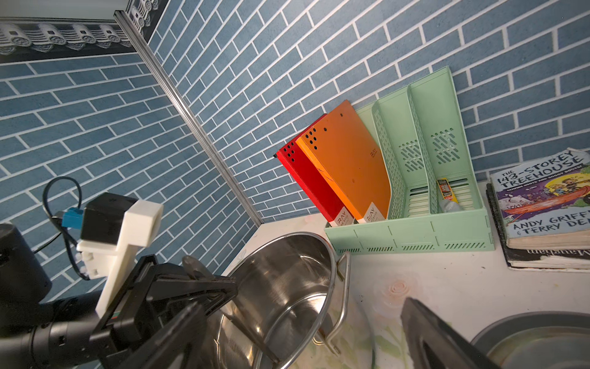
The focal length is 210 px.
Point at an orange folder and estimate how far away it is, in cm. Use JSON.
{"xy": [339, 145], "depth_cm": 47.4}
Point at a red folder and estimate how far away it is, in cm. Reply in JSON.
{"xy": [300, 167], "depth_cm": 48.3}
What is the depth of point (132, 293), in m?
0.193
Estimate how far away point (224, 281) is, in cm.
23.3
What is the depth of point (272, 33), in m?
0.597
